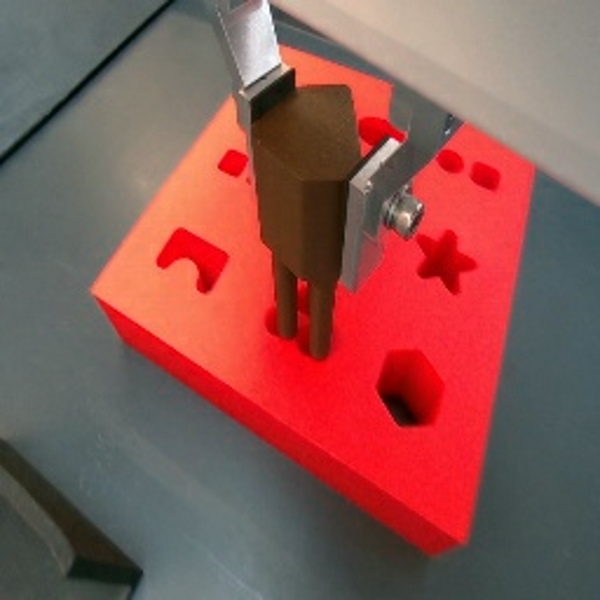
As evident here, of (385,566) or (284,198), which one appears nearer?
(284,198)

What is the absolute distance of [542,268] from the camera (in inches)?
11.09

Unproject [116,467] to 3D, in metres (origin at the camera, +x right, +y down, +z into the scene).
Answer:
(-0.110, 0.078, 0.225)

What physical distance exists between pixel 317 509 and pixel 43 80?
0.389 metres

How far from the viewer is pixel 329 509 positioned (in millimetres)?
213

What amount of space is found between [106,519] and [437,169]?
272 millimetres

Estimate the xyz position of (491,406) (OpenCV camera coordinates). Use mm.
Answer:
(102, 41, 187)

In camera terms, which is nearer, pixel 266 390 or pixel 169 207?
pixel 266 390

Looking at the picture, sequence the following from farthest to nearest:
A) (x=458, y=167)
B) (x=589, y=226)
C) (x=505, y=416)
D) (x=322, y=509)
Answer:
(x=589, y=226), (x=458, y=167), (x=505, y=416), (x=322, y=509)

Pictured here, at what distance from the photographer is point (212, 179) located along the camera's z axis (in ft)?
0.840

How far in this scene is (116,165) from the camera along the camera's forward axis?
0.330m

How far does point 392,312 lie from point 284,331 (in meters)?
0.063

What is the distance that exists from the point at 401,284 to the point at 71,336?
230mm

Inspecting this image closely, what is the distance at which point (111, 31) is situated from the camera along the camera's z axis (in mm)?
397

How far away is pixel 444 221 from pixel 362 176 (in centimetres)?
15.1

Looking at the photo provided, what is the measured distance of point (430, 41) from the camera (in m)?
0.068

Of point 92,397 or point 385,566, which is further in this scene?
point 92,397

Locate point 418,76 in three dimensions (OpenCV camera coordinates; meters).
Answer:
(0.025, -0.034, 0.072)

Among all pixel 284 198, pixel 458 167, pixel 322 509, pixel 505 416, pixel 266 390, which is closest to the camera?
pixel 284 198

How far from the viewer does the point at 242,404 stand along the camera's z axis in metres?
0.203

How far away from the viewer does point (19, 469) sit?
7.58 inches

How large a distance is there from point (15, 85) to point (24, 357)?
0.215 m

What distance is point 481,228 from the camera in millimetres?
234
